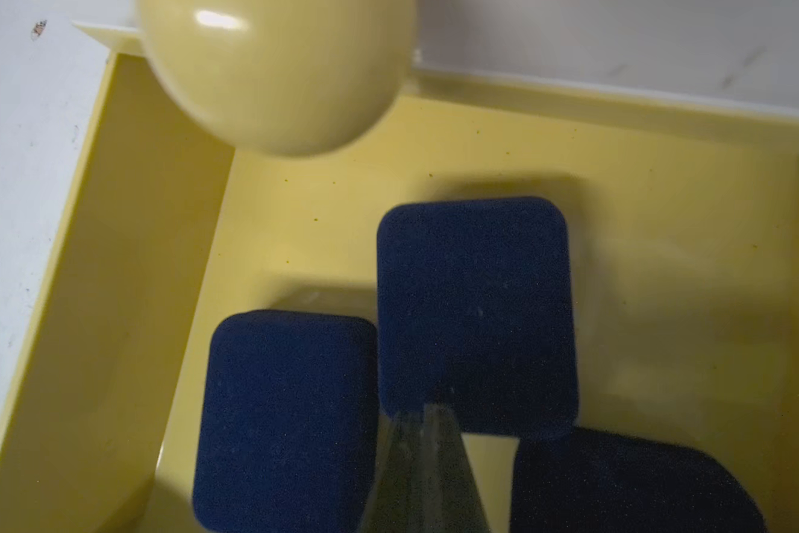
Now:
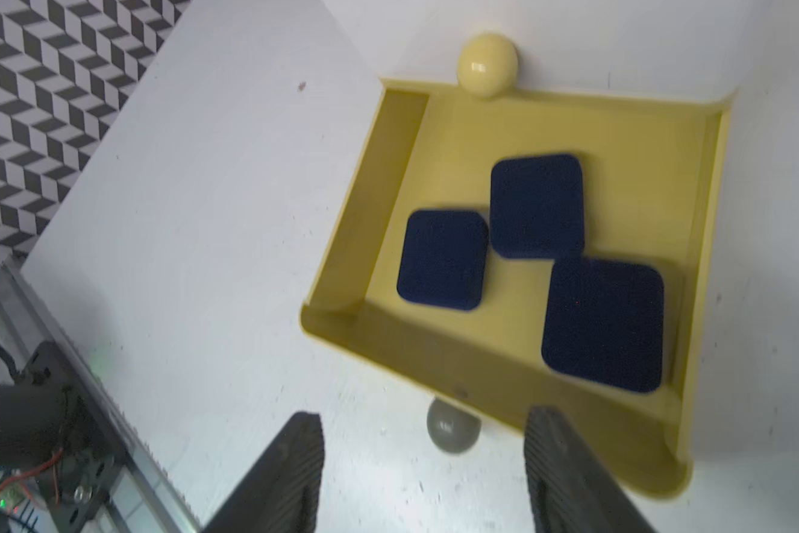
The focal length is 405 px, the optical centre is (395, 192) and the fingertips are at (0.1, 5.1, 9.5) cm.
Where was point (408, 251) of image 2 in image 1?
[210, 424]
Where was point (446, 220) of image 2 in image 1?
[288, 346]
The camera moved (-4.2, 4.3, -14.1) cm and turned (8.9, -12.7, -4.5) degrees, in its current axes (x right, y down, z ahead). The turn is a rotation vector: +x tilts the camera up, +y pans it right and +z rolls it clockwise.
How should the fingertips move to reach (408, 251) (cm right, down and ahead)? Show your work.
Same point in image 1: (210, 424)
Lens distortion: small
Corrected for the turn = (210, 424) rotated by (-8.9, 12.7, 4.5) degrees = (277, 480)
Disparity in y = 480 - 251 = 229 px
Pixels from centre = 480 - 192 = 288 px
Depth = (focal length * move down - pixels from centre * move ahead) / disparity = (405 * 4.3 - 288 * (-14.1)) / 229 = (1741.5 - (-4060.8)) / 229 = 5802.3 / 229 = 25.3 cm
Right of the camera ~ 0.8 cm
Down from the camera ~ 3.4 cm
From the fingertips = (right, down, depth) - fingertips = (0.8, 3.4, 25.3) - (0.1, 5.1, 9.5) = (0.7, -1.7, 15.8) cm
Between the fingers? no
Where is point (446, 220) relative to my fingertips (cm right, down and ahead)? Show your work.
Same point in image 1: (288, 346)
Lens distortion: small
Corrected for the turn = (288, 346) rotated by (-8.9, 12.7, 4.5) degrees = (361, 410)
Disparity in y = 410 - 220 = 190 px
Pixels from centre = 410 - 192 = 218 px
Depth = (focal length * move down - pixels from centre * move ahead) / disparity = (405 * 4.3 - 218 * (-14.1)) / 190 = (1741.5 - (-3073.8)) / 190 = 4815.3 / 190 = 25.3 cm
Right of the camera = (x - centre x) * depth / focal length = (446 - 395) * 25.3 / 405 = 3.2 cm
Down from the camera = (y - centre y) * depth / focal length = (220 - 192) * 25.3 / 405 = 1.7 cm
From the fingertips = (right, down, depth) - fingertips = (3.2, 1.7, 25.3) - (0.1, 5.1, 9.5) = (3.1, -3.4, 15.8) cm
Between the fingers? no
